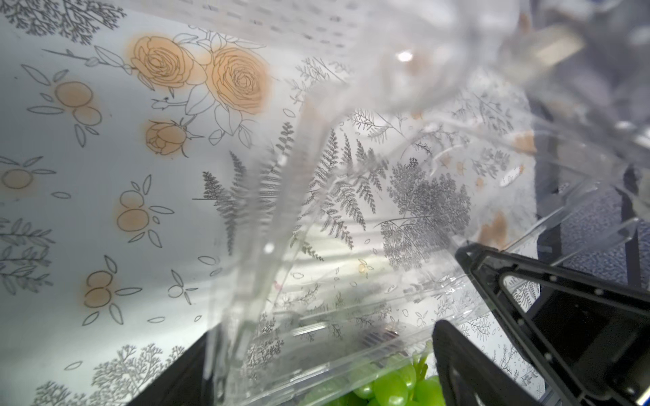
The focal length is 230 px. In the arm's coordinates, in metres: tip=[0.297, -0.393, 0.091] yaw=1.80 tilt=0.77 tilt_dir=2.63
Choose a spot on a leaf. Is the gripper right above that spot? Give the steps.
Leaf: at (111, 58)
Where the gripper would land: (271, 288)
Offset right in the image: about -0.085 m
Offset up in the image: about 0.119 m
Image right, in the arm's axes = (cos(yaw), sin(yaw)) = (cos(1.80), sin(1.80)) = (-0.227, 0.974)
Image up, in the arm's axes = (-sin(yaw), cos(yaw)) = (-0.974, -0.227)
Move = offset right * image right + offset up * image up = -0.085 * (-0.227, 0.974) + 0.119 * (-0.974, -0.227) = (-0.097, -0.110) m
Target = tip + move = (0.297, -0.393) + (-0.097, -0.110) = (0.200, -0.503) m
Distance to move = sqrt((-0.097)^2 + (-0.110)^2) = 0.147 m
Lined up (within 0.02 m)? 0.147 >= 0.02, so no
